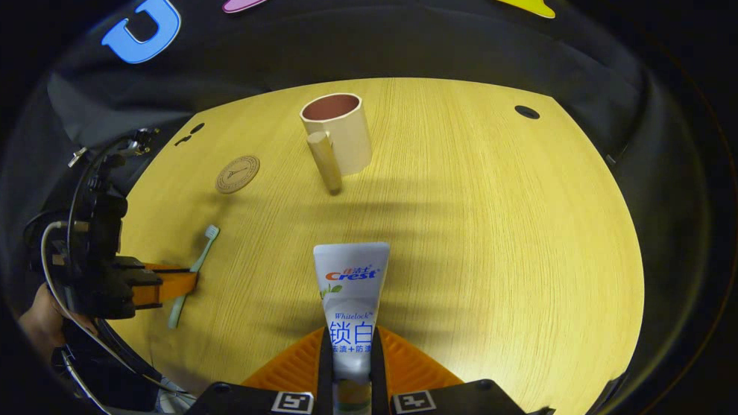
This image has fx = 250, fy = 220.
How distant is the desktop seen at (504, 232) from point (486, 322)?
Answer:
11.6 centimeters
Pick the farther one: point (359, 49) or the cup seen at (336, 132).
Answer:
Point (359, 49)
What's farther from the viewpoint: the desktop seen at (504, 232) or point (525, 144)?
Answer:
Point (525, 144)
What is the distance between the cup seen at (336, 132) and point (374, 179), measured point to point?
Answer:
8.7 centimeters
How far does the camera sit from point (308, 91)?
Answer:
53.5 centimeters
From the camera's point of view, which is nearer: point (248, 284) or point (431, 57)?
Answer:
Point (248, 284)
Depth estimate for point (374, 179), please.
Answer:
31.7 centimeters
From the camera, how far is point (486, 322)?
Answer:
18.8 centimeters
